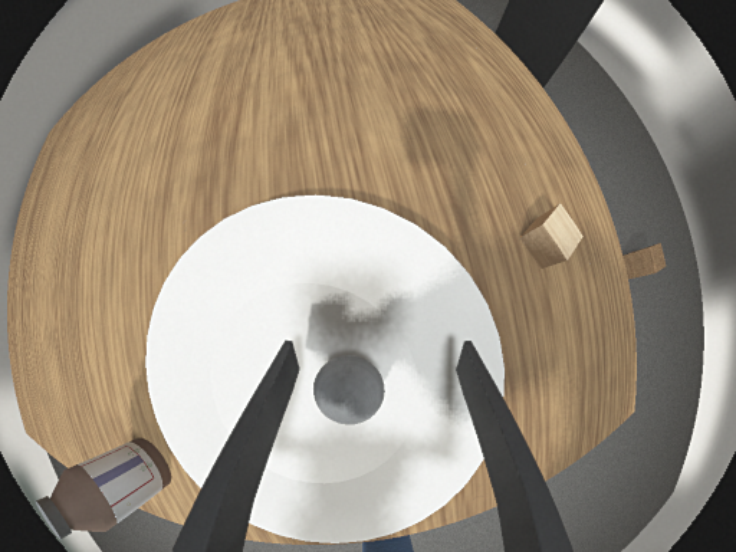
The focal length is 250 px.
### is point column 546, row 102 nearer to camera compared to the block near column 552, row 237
no

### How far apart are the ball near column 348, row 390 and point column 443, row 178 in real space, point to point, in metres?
~0.161 m

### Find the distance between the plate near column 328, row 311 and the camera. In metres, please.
~0.158 m

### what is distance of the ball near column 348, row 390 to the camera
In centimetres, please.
~11.3 cm

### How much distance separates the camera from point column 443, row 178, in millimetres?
~180 mm

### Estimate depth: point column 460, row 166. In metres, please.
~0.183 m

